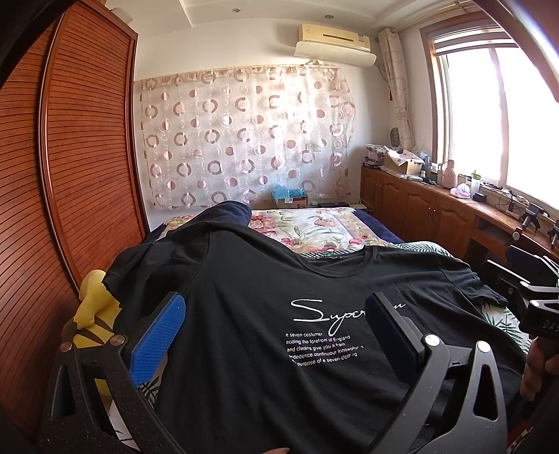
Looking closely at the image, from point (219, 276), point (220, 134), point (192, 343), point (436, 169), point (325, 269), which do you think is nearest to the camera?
point (192, 343)

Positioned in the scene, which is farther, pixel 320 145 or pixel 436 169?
pixel 320 145

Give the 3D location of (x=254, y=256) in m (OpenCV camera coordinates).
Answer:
(-0.032, 0.033, 0.338)

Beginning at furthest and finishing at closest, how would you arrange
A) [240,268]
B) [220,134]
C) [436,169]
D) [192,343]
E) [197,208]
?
1. [197,208]
2. [220,134]
3. [436,169]
4. [240,268]
5. [192,343]

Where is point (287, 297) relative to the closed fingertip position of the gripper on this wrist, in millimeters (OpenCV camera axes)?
(19, 55, 174)

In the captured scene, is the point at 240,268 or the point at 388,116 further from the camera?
the point at 388,116

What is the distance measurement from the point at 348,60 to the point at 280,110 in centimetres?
95.8

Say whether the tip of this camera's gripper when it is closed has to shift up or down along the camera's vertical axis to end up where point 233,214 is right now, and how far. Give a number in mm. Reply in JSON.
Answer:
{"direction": "up", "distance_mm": 74}

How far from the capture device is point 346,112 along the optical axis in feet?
6.10

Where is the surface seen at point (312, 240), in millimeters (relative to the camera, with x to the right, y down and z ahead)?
(195, 29, 1100)

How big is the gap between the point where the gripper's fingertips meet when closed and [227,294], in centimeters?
14.1

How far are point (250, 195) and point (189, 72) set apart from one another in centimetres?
142.8

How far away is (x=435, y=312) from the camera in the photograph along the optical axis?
25.8 cm

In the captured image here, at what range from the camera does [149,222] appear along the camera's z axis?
6.723 feet

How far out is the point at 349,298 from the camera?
326mm

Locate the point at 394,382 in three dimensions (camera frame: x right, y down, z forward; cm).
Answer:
(14.1, 17.3, 18.0)

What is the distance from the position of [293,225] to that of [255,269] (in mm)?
978

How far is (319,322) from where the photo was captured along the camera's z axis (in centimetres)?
27.7

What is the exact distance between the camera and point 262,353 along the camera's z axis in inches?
8.57

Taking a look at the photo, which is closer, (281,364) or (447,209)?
(281,364)

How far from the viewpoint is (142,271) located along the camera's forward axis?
22.3cm

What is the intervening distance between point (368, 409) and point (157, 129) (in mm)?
2311

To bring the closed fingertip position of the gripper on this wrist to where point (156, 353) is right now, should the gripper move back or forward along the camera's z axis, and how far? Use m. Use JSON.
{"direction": "back", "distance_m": 0.056}

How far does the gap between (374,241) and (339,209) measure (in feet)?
1.83

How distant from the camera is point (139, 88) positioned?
1476 mm

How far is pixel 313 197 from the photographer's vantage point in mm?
2126

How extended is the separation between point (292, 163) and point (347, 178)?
23.35 inches
